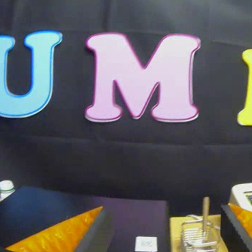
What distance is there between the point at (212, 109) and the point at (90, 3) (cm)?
~63.1 cm

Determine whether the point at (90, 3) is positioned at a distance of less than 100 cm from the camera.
yes

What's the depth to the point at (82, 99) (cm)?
~79.9 cm

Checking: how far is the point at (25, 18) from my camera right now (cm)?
~74.6 cm

